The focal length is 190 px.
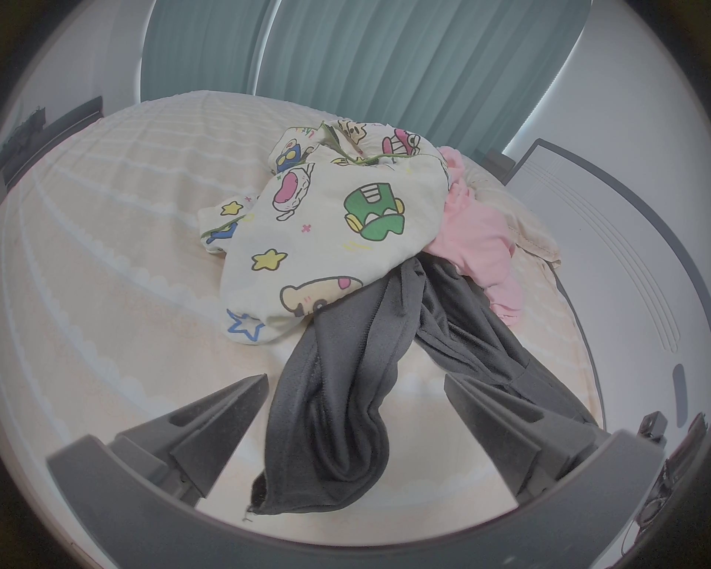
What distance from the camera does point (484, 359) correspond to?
0.474 feet

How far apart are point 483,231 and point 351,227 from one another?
12.6 centimetres

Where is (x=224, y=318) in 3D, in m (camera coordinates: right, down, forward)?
(-0.086, 0.022, 0.111)

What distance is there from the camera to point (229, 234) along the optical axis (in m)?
0.142

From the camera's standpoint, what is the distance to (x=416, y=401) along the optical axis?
0.435 feet

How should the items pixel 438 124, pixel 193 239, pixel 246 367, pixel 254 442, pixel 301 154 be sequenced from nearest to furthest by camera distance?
1. pixel 254 442
2. pixel 246 367
3. pixel 193 239
4. pixel 301 154
5. pixel 438 124

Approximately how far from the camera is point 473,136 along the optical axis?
99.2cm

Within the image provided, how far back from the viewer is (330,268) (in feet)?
0.414

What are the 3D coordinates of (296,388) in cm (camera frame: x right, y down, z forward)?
(-3.3, 6.0, 10.0)

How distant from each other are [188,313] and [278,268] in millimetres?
78

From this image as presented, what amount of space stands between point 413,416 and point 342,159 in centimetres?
24.1

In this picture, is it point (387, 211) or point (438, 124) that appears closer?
point (387, 211)

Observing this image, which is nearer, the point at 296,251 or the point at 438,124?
the point at 296,251

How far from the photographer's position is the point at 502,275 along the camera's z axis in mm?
157

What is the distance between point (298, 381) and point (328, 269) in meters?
0.072

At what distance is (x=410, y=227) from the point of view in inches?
5.88

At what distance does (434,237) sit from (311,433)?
172 millimetres

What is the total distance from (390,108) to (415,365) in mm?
1450

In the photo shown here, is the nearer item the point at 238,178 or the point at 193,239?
the point at 193,239

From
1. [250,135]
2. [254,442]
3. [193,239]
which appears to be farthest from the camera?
[250,135]

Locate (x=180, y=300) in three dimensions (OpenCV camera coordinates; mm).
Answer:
(-130, 12, 113)

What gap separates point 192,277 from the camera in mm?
125

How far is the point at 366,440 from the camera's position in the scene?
96mm
